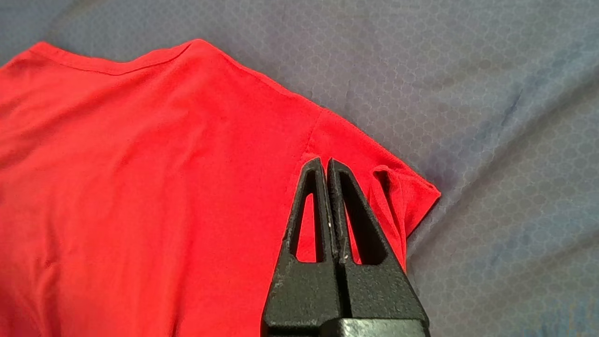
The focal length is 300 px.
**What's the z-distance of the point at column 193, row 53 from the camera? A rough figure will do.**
Roughly 26 cm.

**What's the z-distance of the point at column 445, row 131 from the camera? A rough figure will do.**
Roughly 21 cm.

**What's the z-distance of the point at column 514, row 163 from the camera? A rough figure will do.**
Roughly 20 cm.

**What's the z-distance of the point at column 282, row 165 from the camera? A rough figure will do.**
Roughly 24 cm.

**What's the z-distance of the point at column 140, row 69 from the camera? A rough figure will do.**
Roughly 28 cm.

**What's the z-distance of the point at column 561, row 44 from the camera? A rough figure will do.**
Roughly 19 cm.

